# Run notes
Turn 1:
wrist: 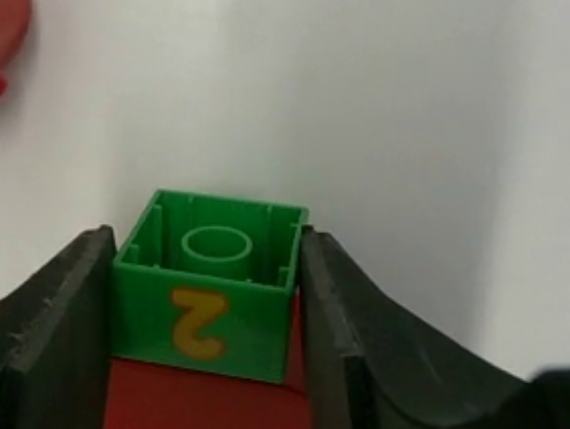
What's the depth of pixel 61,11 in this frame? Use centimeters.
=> Pixel 61,11 appears at a camera distance of 17 centimeters.
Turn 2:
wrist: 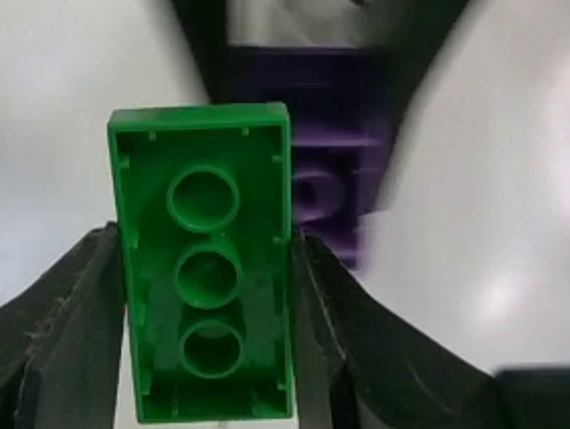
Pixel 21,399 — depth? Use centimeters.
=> The depth at pixel 21,399 is 8 centimeters.
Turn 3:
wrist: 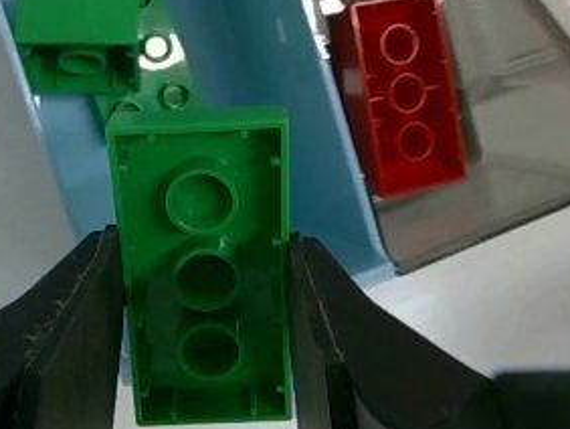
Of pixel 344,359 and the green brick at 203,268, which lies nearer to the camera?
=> From the camera's viewpoint, the closer of pixel 344,359 and the green brick at 203,268 is pixel 344,359.
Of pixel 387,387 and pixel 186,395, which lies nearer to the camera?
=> For pixel 387,387 versus pixel 186,395, closer to the camera is pixel 387,387.
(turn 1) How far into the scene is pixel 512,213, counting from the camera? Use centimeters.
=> Measured from the camera, pixel 512,213 is 18 centimeters away.
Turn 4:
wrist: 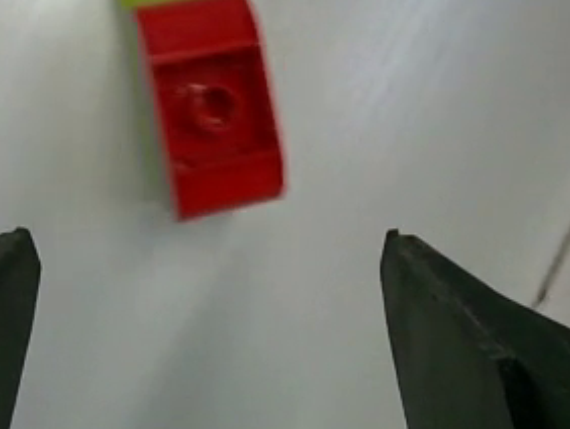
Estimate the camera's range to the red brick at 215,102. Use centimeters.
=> Seen from the camera, the red brick at 215,102 lies at a depth of 21 centimeters.
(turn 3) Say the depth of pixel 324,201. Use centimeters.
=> Along the camera's viewing axis, pixel 324,201 is 23 centimeters out.
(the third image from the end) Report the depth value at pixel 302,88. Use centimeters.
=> Measured from the camera, pixel 302,88 is 19 centimeters away.
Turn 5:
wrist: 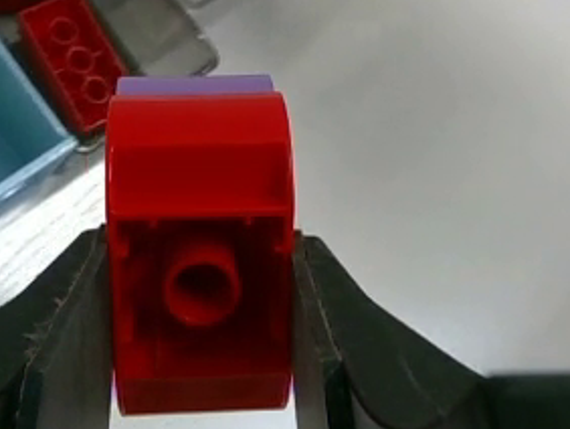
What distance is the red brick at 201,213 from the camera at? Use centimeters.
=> The red brick at 201,213 sits 13 centimeters from the camera.
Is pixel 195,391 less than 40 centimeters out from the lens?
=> yes
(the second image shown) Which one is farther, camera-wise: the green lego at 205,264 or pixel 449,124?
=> Of the green lego at 205,264 and pixel 449,124, the more distant from the viewpoint is pixel 449,124.
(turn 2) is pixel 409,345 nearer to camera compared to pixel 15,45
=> yes
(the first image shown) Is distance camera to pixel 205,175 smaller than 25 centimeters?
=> yes
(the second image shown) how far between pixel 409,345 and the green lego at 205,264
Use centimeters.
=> Pixel 409,345 and the green lego at 205,264 sit about 7 centimeters from each other.
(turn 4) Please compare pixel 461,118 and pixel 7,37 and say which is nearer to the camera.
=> Between pixel 461,118 and pixel 7,37, the one closer to the camera is pixel 7,37.
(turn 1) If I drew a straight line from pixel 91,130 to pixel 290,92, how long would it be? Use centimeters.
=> The distance of pixel 91,130 from pixel 290,92 is about 5 centimeters.
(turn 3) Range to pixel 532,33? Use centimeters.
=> The distance between the camera and pixel 532,33 comes out to 25 centimeters.
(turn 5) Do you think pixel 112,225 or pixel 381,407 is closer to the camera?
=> Between pixel 112,225 and pixel 381,407, the one closer to the camera is pixel 381,407.
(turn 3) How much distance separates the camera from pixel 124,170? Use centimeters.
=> Pixel 124,170 has a depth from the camera of 14 centimeters.
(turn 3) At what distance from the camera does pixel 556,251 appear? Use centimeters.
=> Measured from the camera, pixel 556,251 is 31 centimeters away.
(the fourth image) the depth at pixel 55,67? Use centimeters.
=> The picture puts pixel 55,67 at a depth of 25 centimeters.
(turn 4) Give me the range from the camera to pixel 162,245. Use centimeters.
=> Pixel 162,245 sits 27 centimeters from the camera.
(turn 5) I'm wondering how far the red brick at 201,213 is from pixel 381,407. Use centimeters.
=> Measured point to point, pixel 381,407 and the red brick at 201,213 are 7 centimeters apart.
